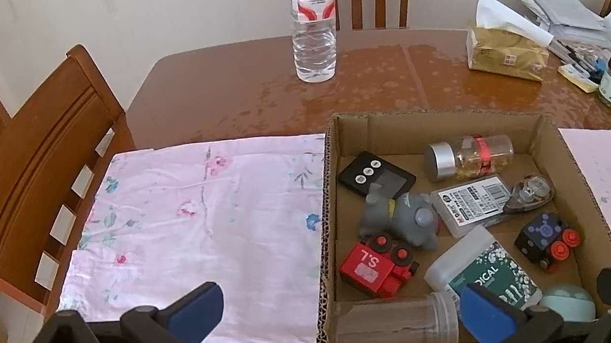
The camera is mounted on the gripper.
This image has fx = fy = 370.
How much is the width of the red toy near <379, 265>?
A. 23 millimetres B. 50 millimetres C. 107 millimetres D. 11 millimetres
B
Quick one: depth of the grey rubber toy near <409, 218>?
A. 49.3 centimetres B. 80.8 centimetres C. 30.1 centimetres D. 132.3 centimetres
C
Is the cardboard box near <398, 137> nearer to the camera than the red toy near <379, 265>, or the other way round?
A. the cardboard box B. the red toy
B
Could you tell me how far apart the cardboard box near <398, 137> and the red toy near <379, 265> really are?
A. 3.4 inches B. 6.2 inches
B
